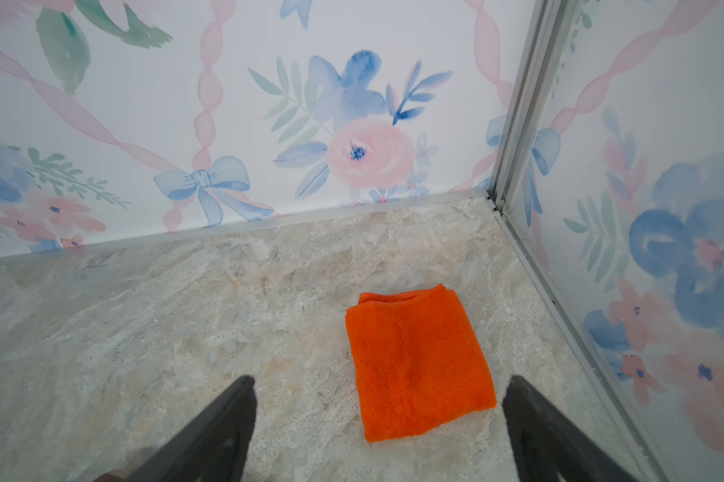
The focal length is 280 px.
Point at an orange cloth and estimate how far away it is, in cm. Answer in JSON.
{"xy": [424, 382], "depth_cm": 29.3}
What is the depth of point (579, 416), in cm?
28.6
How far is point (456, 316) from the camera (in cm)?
33.9
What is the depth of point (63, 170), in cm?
41.3
